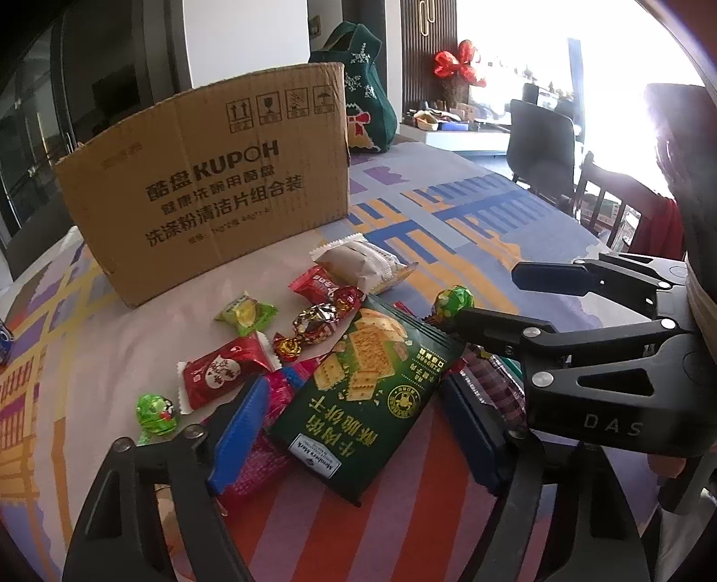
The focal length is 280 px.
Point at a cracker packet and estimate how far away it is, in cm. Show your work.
Position in the image: (362, 401)
Edges: (320, 364), (411, 426)
Size in the image = √((411 - 320)² + (426 - 364)²) = 110 px
Actual size ≈ 4.5 cm
Distance from the camera = focal length × actual size / size in the image = 280 × 4.5 / 110 = 11.5 cm
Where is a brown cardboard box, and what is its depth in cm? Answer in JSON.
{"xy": [222, 170], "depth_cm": 16.5}
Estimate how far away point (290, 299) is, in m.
0.19
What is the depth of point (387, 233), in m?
0.24
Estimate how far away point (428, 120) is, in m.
1.91
